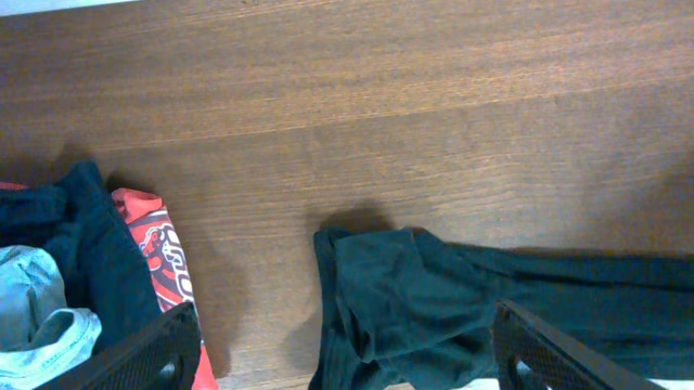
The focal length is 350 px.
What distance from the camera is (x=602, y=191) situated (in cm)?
34.5

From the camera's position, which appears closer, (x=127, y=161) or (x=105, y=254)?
(x=105, y=254)

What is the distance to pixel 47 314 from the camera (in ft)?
0.845

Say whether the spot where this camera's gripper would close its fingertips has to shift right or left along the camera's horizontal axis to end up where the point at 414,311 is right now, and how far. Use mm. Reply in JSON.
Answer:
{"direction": "right", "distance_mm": 60}

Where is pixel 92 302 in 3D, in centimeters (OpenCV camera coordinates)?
(-20.3, 8.5, 27.7)

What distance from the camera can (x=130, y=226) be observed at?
303mm

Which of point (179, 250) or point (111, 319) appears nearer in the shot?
point (111, 319)

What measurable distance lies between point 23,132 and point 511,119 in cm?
48.0

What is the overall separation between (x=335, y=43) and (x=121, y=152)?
9.25 inches

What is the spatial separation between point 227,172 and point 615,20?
41.5 centimetres

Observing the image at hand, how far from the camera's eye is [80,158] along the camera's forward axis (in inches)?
13.47

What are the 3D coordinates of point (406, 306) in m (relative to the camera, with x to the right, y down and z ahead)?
(0.051, 0.097, 0.310)

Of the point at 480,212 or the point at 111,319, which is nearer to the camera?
the point at 111,319

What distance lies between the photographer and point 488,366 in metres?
0.321

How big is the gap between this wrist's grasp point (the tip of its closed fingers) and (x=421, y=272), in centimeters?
23.3

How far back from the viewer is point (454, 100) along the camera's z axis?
346 millimetres

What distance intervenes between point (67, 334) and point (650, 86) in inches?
21.29

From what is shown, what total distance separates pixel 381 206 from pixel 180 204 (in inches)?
7.69

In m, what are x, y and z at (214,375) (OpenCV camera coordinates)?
(-0.129, 0.174, 0.339)

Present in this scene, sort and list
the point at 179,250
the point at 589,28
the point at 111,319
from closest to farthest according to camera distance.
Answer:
the point at 111,319 < the point at 179,250 < the point at 589,28

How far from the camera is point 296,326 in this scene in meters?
0.340

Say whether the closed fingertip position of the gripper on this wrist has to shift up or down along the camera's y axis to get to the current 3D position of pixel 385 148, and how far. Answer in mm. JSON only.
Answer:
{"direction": "up", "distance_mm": 79}

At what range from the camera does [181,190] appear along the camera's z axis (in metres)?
0.342

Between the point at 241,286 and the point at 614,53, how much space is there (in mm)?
435

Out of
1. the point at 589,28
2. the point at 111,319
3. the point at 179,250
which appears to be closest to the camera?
the point at 111,319

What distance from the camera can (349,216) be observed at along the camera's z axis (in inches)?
13.49

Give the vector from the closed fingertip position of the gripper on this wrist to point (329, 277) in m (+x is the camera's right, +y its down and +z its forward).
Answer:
(-0.016, 0.042, 0.231)
